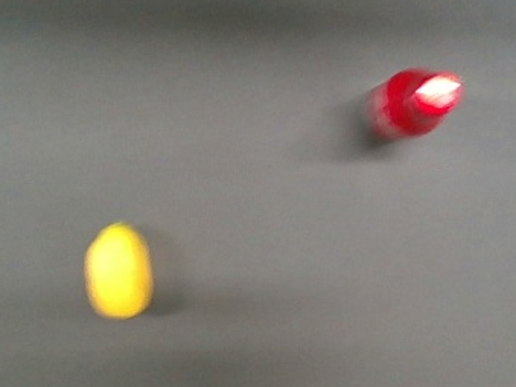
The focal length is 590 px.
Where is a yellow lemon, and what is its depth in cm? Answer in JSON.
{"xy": [116, 258], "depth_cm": 51.4}
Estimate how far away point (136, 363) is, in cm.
57.6
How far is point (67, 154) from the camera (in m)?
0.55
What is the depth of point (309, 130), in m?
0.55
